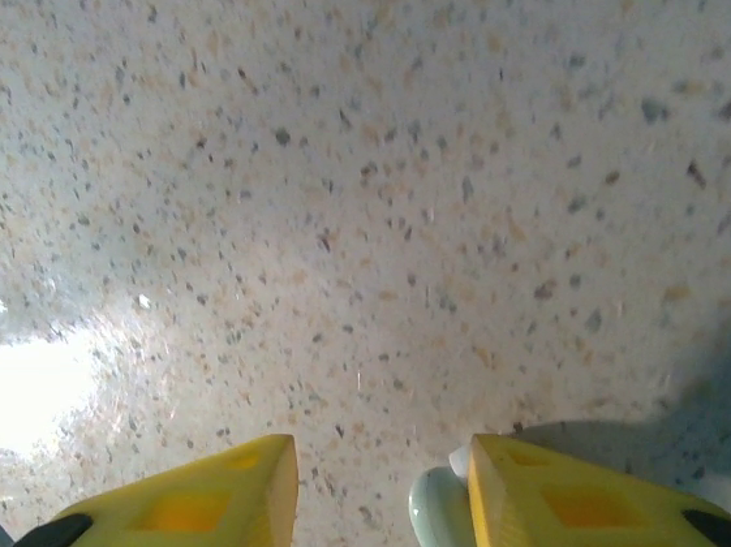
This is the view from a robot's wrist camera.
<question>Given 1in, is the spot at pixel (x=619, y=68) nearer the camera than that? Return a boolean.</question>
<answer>False</answer>
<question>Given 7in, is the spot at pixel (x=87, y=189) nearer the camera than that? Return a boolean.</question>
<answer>True</answer>
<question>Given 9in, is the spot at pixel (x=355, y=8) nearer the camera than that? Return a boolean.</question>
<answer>True</answer>
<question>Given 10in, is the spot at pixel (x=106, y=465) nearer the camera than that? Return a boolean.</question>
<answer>True</answer>
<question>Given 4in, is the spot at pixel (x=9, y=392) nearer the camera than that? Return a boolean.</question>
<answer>False</answer>
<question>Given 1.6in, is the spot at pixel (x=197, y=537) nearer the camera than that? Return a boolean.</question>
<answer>False</answer>
